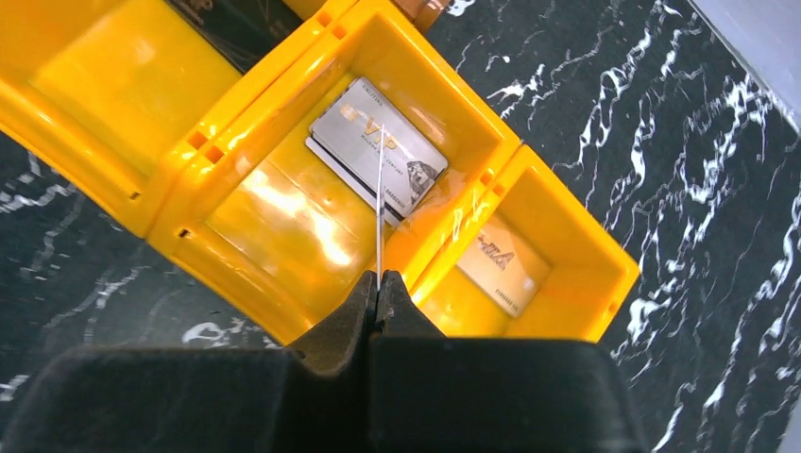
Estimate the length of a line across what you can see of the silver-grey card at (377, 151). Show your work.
Physical size ≈ 5.5 cm
Endpoints: (354, 175), (408, 121)
Apparent size = √((408 − 354)² + (175 − 121)²) = 76 px
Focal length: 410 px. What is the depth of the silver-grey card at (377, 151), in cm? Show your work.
Depth = focal length × physical size / apparent size = 410 × 5.5 / 76 = 29.7 cm
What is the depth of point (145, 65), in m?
0.247
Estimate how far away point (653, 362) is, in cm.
36.9
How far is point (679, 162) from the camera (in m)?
0.388
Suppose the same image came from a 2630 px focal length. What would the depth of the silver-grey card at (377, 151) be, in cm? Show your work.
Depth = focal length × physical size / apparent size = 2630 × 5.5 / 76 = 190.3 cm
